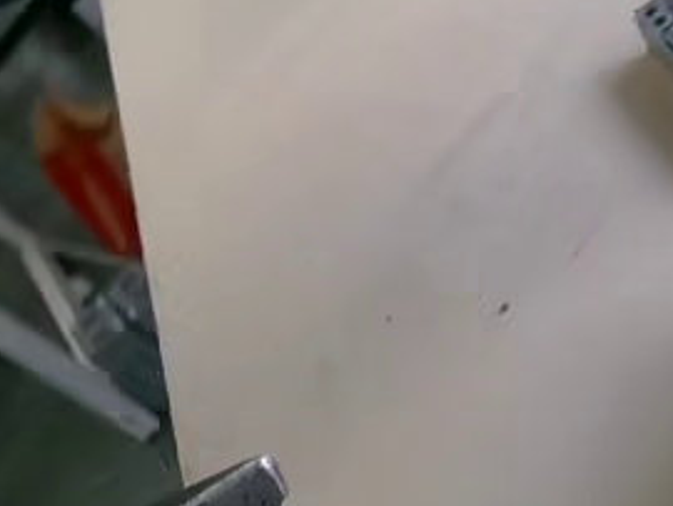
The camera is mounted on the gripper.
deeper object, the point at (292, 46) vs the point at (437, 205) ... point at (292, 46)
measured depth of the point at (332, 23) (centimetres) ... 42
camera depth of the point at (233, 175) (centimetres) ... 38
